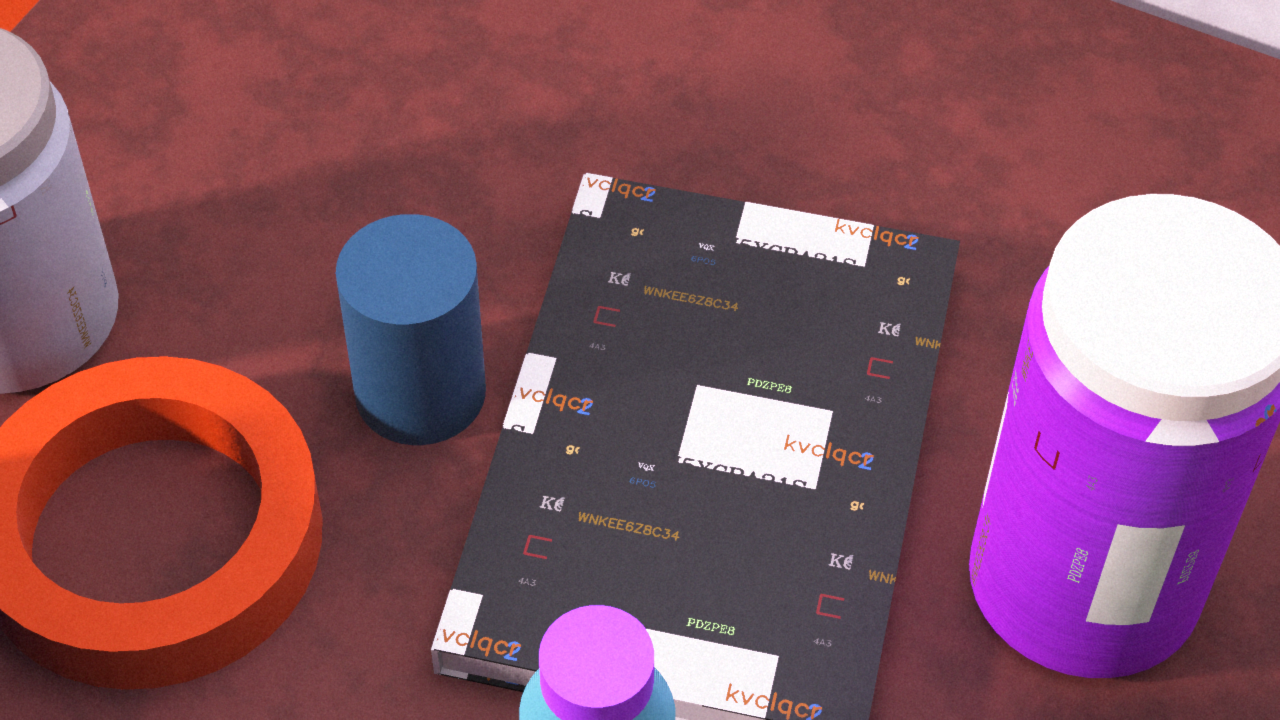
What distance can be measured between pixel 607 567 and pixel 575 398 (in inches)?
2.56

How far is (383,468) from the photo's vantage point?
759 mm

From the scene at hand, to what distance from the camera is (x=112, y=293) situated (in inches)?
30.76

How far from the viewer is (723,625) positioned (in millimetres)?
707

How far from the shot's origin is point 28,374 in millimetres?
763

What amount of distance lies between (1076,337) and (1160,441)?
36mm

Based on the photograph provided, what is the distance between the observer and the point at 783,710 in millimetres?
691

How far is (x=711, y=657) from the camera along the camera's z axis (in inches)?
27.60

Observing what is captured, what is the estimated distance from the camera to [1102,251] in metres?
0.62

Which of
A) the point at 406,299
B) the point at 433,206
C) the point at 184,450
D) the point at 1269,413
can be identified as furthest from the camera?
the point at 433,206

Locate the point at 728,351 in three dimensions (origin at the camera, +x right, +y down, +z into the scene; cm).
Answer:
(2.9, -0.3, 76.9)

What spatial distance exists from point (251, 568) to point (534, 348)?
0.404ft

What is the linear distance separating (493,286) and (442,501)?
0.09m

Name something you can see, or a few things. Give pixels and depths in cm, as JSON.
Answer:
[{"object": "jar", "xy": [1129, 434], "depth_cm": 60.8}]

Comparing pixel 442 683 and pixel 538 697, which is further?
pixel 442 683

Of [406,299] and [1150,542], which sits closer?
[1150,542]

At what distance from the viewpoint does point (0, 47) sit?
28.07 inches

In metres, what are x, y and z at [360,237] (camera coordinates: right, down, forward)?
(-0.088, -0.039, 0.731)
